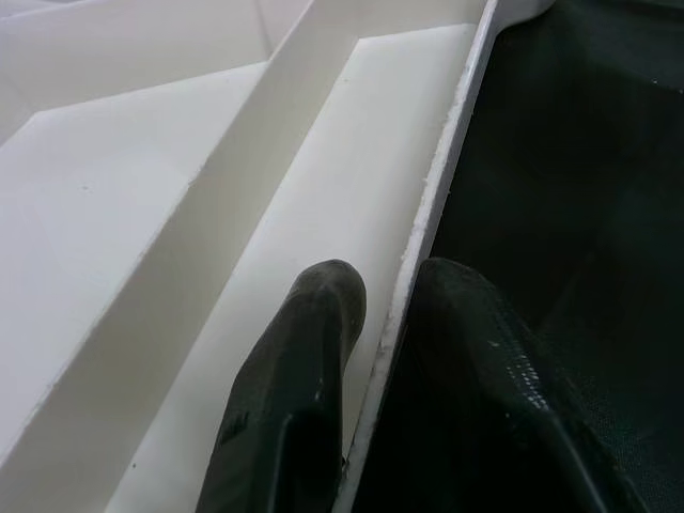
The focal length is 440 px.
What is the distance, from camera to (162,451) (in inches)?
4.93

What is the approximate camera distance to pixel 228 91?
24.1 cm

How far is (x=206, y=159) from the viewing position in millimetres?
139

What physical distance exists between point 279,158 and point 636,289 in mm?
135

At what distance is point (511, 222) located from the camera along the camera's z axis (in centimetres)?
13.3

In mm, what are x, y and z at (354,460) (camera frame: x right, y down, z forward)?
(1, 34, 72)

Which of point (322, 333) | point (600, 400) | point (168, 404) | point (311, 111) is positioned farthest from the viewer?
point (311, 111)

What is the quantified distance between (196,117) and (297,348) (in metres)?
0.21

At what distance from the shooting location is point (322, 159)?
191 mm

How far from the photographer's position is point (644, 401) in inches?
3.82

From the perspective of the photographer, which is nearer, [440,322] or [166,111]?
[440,322]

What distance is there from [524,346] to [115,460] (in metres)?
0.12

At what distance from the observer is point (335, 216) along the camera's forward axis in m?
0.17

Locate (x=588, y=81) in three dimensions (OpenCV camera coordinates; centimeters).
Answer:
(9.2, -6.6, 16.6)

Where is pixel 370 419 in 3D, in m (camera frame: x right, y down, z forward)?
(0.004, 0.028, 0.073)

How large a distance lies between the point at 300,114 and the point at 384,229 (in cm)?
7.4

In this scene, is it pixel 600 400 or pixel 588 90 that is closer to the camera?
pixel 600 400

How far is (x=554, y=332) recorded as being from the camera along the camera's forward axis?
0.364 feet

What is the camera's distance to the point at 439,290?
75mm

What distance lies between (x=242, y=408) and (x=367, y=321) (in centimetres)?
6.4

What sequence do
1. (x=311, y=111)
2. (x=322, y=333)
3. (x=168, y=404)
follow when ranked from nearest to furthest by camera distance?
(x=322, y=333)
(x=168, y=404)
(x=311, y=111)

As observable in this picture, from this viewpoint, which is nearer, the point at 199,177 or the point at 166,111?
the point at 199,177

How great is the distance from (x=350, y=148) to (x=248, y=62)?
3.99 inches
